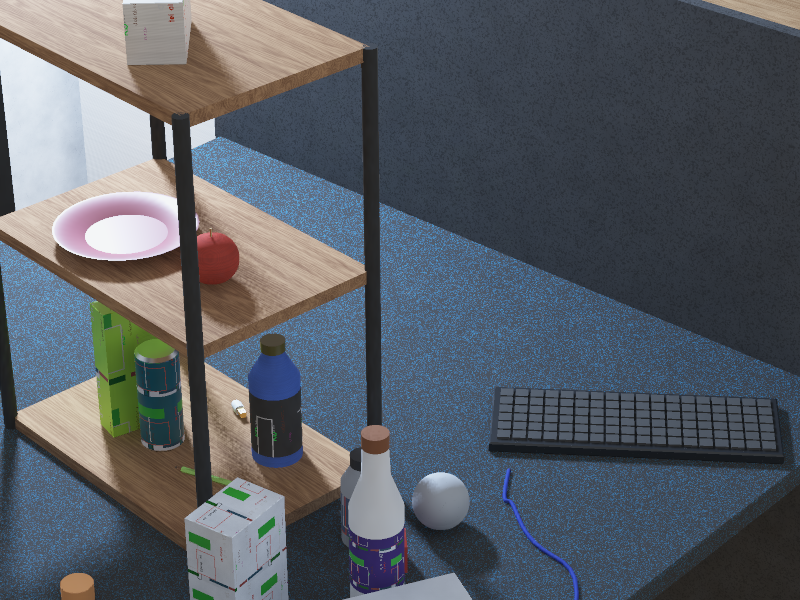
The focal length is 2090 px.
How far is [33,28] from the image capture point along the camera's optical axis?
7.492 ft

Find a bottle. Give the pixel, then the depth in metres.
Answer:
(376, 520), 2.209 metres

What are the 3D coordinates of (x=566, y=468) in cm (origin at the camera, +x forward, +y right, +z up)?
(253.5, 20.2, -20.4)

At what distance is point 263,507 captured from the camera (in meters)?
2.208

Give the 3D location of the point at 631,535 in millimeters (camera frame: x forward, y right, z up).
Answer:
(2417, 268, -272)

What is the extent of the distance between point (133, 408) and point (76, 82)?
1.371 meters

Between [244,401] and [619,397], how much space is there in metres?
0.474

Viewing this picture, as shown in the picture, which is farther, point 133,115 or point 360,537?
point 133,115

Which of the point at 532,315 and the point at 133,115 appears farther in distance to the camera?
the point at 133,115

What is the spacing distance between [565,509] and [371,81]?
57.3cm

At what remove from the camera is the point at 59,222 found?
2443 mm

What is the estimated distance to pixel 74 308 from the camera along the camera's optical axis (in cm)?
287.4

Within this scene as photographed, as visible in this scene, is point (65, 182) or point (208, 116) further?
point (65, 182)

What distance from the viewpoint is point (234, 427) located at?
8.488 ft

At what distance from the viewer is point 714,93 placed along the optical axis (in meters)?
2.630

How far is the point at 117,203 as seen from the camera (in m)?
2.492

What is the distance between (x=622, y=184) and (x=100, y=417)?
2.496 ft

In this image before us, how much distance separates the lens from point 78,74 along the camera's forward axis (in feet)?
7.236
